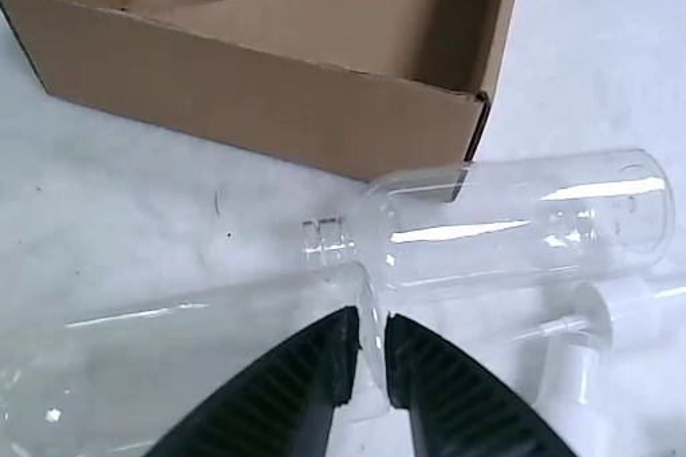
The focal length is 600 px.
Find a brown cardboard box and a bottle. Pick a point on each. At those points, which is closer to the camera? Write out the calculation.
Brown cardboard box: at (375, 62), depth ≈ 24.4 cm
Bottle: at (468, 227), depth ≈ 20.9 cm
Comparison: 20.9 < 24.4
Answer: bottle
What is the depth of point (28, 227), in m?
0.19
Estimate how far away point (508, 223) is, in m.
0.21
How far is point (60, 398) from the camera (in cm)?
16.3
